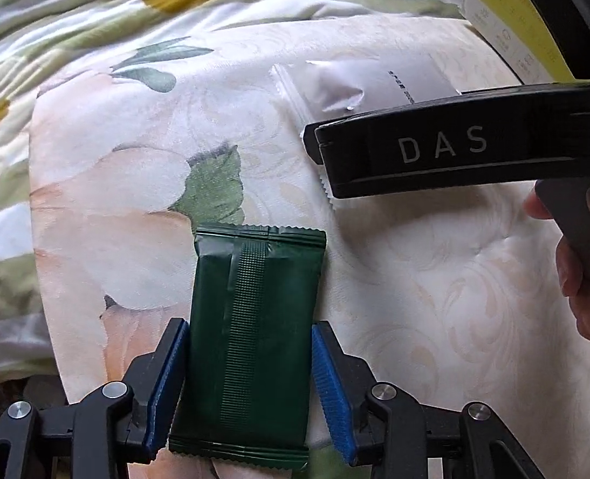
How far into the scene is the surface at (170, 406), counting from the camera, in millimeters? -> Seen from the camera, the surface at (170, 406) lies at a depth of 80 mm.
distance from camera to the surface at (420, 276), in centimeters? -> The surface at (420, 276) has a depth from the camera of 15.0 cm.
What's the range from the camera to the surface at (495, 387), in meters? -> The surface at (495, 387) sits 0.139 m from the camera.
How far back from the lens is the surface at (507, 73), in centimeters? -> The surface at (507, 73) is at a depth of 24.7 cm.
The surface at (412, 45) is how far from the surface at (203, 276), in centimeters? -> Measured in 3D, the distance from the surface at (203, 276) to the surface at (412, 45) is 23.4 cm.
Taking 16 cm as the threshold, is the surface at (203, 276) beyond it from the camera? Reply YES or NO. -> NO
